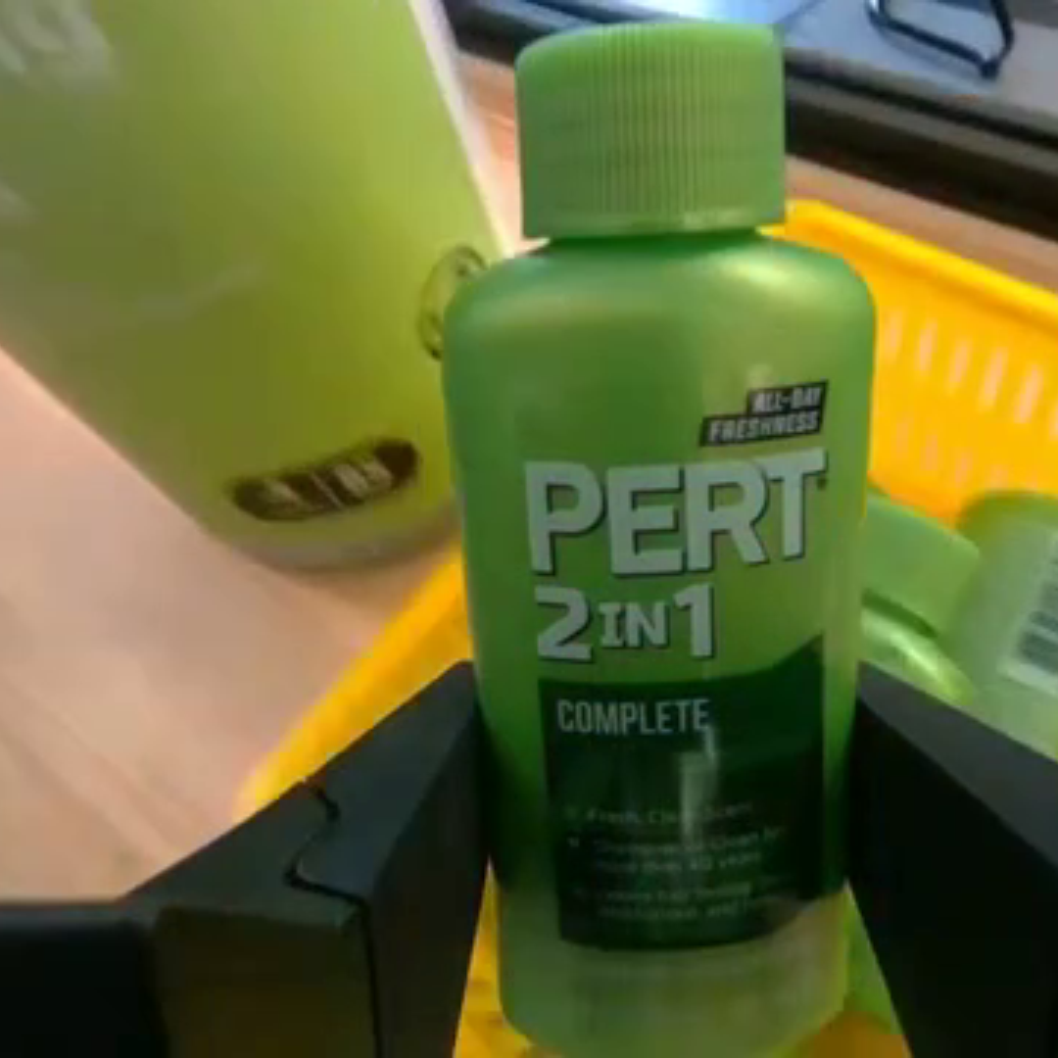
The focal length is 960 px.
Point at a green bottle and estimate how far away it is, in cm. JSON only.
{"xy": [656, 362], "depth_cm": 7.5}
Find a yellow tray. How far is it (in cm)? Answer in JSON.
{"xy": [1035, 395], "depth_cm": 17.4}
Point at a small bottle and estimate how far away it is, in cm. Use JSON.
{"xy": [1047, 633], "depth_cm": 15.7}
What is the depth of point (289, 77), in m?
0.136
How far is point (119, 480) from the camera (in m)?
0.266
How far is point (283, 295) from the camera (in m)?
0.159
